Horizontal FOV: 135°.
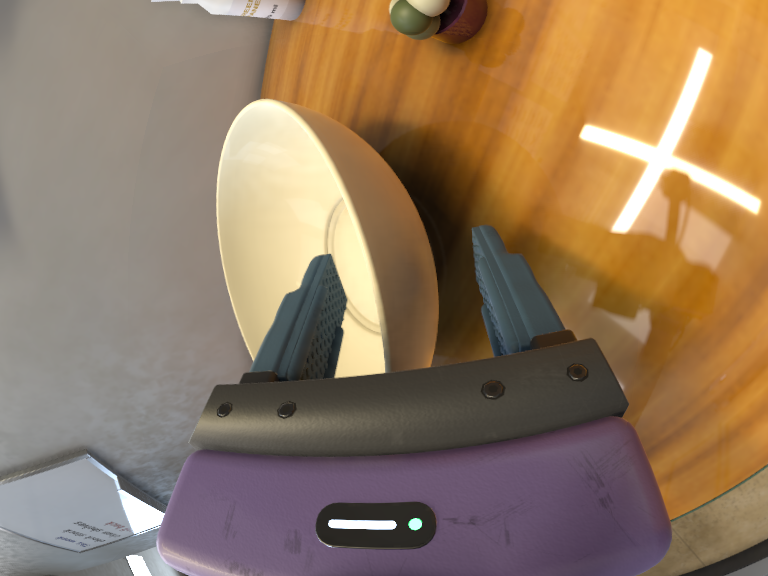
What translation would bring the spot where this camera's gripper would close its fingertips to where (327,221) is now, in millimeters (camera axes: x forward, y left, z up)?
(135, 61, 50)

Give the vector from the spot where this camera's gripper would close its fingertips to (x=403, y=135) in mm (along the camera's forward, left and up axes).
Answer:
(60, -4, 97)

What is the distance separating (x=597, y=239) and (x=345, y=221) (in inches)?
7.95

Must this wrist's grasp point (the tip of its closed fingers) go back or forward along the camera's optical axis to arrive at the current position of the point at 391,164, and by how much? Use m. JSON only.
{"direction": "forward", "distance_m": 0.077}

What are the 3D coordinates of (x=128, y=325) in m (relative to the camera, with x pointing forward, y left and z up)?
(0.448, 0.448, -0.066)

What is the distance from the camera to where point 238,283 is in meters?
0.310

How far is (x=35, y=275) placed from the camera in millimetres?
275

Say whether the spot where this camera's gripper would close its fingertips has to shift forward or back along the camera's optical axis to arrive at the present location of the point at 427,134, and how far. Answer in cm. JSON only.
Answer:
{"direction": "forward", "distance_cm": 4.4}

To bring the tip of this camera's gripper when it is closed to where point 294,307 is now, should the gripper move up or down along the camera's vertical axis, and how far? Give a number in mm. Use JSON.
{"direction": "down", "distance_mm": 18}

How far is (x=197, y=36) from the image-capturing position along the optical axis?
26.0 cm

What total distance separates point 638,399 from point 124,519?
1650 mm

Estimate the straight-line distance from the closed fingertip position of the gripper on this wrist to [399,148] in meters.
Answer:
0.111

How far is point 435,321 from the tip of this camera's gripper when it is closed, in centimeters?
3.1

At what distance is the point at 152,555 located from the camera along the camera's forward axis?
108.96 inches

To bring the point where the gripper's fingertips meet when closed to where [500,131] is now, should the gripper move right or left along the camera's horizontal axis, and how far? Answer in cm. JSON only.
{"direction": "right", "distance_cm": 5.4}

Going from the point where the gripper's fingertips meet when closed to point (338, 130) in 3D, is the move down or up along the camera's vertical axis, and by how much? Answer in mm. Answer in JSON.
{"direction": "up", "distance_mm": 60}

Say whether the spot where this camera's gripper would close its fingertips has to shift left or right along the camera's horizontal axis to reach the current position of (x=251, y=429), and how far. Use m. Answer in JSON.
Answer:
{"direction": "left", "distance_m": 0.039}

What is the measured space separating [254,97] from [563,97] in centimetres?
39.5

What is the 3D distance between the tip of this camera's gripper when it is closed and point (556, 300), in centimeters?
8.6

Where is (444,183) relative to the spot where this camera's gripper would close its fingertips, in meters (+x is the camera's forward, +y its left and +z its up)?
(0.046, -0.028, 0.056)
